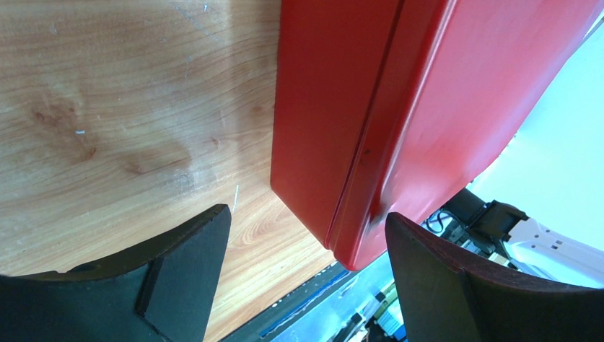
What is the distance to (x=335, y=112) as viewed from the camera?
0.119 meters

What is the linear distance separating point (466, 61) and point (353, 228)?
3.12 inches

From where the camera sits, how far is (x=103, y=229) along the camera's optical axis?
0.447ft

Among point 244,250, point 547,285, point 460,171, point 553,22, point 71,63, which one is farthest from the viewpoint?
point 244,250

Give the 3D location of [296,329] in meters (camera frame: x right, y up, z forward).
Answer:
(-0.008, -0.264, 0.513)

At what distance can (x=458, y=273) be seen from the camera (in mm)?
74

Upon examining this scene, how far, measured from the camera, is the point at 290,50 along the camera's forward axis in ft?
0.421

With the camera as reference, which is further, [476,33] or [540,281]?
[476,33]

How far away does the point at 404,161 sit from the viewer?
0.388ft

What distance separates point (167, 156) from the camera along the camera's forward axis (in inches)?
5.28

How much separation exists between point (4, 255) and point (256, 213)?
0.124 meters

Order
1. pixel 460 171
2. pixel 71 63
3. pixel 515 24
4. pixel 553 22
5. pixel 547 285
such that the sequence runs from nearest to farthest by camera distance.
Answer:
pixel 547 285 → pixel 71 63 → pixel 515 24 → pixel 553 22 → pixel 460 171

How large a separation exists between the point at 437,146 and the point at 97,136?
13.5 centimetres

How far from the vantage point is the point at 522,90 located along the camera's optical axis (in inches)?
7.52

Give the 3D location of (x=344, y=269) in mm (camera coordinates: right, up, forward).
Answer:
(65, -150, 471)

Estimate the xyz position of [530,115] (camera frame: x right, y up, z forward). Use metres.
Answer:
(0.544, 0.131, 0.723)

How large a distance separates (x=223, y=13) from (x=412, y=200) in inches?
4.91

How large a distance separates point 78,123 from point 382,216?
4.82 inches

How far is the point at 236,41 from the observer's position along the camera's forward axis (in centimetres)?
12.1

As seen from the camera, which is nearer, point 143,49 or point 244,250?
point 143,49

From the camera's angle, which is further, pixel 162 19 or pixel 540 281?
pixel 162 19

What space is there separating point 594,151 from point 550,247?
1.173 ft

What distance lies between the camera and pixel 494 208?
0.551 meters
